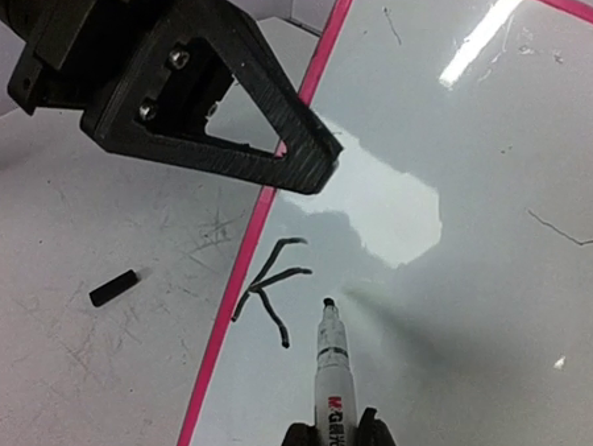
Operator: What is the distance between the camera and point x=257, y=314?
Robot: Somewhere near 16.8 cm.
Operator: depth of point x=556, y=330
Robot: Its depth is about 13.0 cm.
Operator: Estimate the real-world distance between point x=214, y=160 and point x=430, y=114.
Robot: It comes to 7.4 cm.
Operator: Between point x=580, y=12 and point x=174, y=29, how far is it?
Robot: About 13.4 cm.
